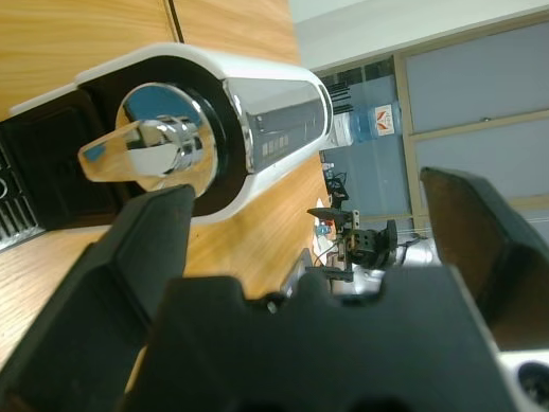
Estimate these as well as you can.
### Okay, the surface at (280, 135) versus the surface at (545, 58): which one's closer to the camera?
surface at (280, 135)

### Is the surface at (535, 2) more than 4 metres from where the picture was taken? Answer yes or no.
No.

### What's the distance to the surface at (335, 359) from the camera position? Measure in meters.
0.044

